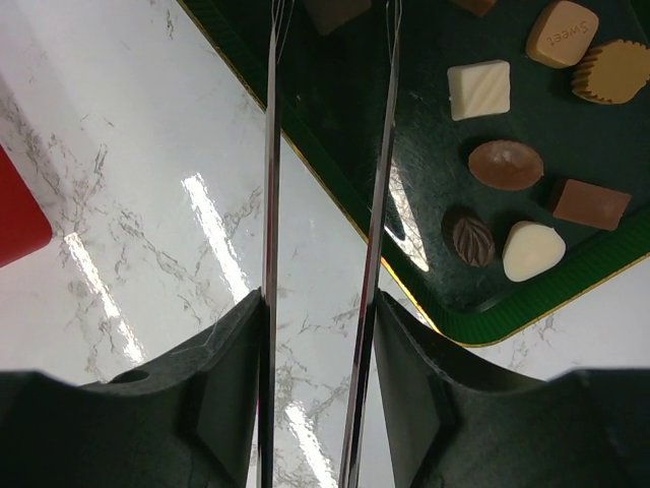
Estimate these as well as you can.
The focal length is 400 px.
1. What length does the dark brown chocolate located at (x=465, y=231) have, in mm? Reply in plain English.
Taking its longest dimension, the dark brown chocolate located at (x=465, y=231) measures about 35 millimetres.
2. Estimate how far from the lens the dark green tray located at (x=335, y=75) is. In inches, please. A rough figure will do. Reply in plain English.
The distance between the lens and the dark green tray located at (x=335, y=75) is 8 inches.
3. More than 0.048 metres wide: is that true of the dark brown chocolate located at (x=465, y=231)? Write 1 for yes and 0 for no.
0
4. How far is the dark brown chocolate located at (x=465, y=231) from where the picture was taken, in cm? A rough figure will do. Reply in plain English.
The dark brown chocolate located at (x=465, y=231) sits 22 centimetres from the camera.
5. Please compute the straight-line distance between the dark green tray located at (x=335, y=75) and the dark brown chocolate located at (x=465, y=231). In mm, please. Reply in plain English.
The dark green tray located at (x=335, y=75) and the dark brown chocolate located at (x=465, y=231) are 109 millimetres apart.
